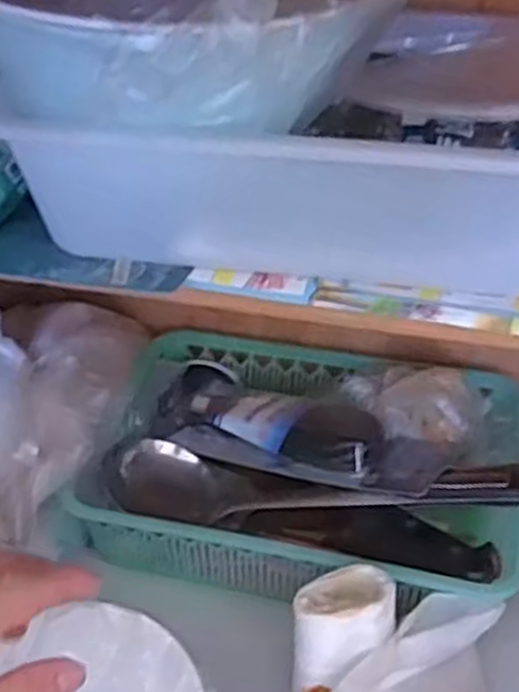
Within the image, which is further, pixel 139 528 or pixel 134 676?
pixel 139 528

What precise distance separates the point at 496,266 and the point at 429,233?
0.118 feet

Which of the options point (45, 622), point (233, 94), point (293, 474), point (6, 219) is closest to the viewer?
point (233, 94)

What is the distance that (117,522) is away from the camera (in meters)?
0.580

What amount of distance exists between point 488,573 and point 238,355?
0.314 metres

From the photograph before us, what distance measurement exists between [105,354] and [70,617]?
10.46 inches

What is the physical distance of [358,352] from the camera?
732 mm

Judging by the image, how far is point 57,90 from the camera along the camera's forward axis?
366mm

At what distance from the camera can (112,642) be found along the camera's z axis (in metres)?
0.415

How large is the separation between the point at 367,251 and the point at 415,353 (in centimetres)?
32.0

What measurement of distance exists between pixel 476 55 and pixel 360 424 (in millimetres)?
263

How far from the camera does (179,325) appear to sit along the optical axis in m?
0.745

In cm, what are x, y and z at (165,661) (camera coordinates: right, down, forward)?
(-5.0, 16.7, 42.0)

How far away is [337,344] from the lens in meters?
0.737

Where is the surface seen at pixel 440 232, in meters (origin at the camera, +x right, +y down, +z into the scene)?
(0.087, -0.054, 0.400)

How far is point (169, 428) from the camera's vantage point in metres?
0.694

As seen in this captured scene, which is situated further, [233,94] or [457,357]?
[457,357]

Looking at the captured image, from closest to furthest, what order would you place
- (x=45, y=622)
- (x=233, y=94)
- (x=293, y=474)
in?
(x=233, y=94) < (x=45, y=622) < (x=293, y=474)

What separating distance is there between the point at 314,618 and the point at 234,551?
10.2cm

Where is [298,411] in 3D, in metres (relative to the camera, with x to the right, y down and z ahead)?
(0.031, 0.054, 0.656)

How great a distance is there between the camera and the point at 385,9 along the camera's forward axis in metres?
0.386

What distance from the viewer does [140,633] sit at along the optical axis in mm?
423
